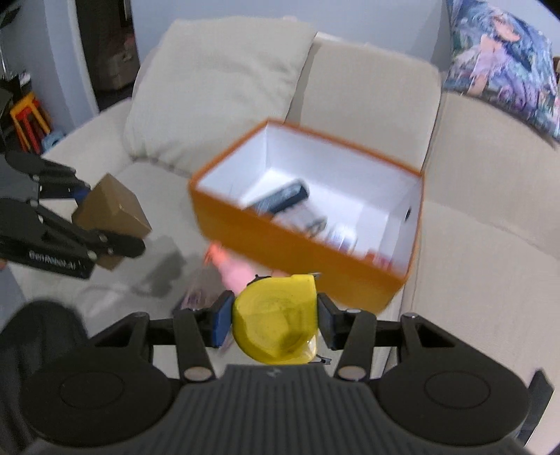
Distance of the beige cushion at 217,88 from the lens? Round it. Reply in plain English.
About 0.47 m from the camera.
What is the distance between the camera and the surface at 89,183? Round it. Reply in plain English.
0.53 m from the camera.
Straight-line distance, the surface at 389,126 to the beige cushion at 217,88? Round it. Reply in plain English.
About 0.38 m apart.
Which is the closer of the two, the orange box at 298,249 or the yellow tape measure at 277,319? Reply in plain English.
Going with the yellow tape measure.
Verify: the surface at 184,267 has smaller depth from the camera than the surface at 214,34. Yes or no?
Yes.
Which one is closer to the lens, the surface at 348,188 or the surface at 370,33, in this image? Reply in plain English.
It's the surface at 348,188.
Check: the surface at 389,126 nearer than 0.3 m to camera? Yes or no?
No.
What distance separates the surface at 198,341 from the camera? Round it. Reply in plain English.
Close to 0.07 m.
